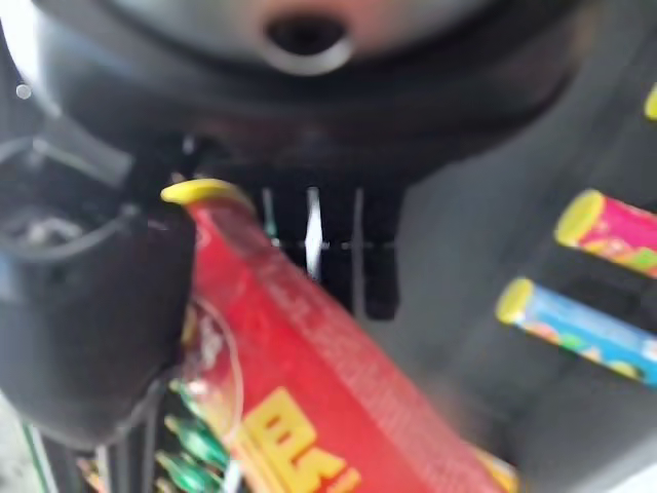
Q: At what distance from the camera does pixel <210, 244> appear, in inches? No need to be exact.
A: 4in
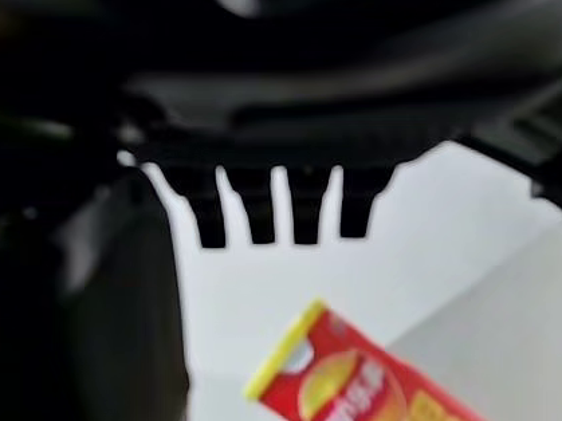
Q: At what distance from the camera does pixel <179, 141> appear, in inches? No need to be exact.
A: 3in
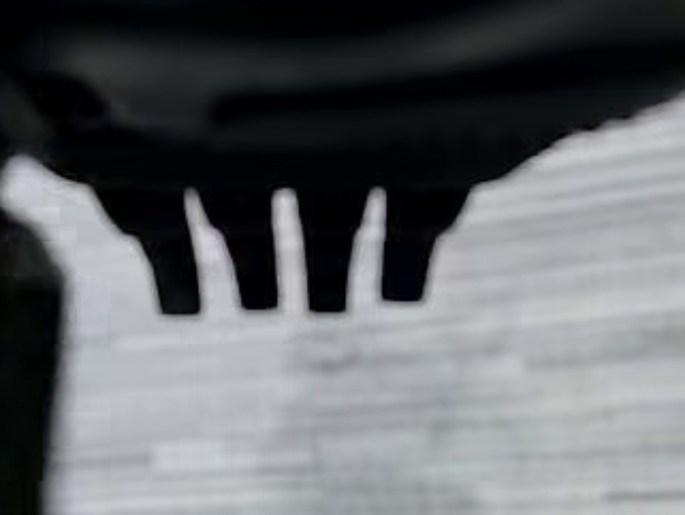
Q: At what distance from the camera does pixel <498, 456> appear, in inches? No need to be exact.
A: 23in
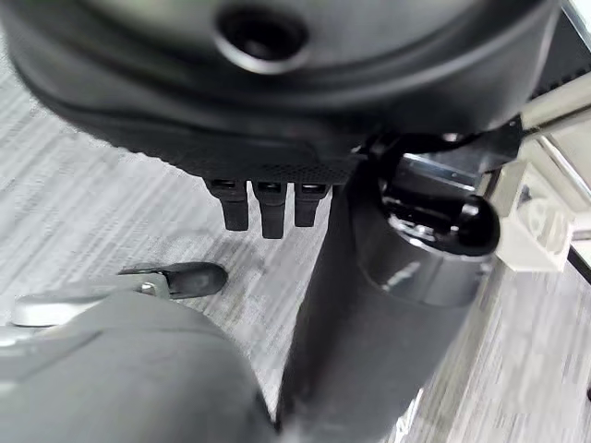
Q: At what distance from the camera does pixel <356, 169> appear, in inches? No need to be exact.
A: 3in
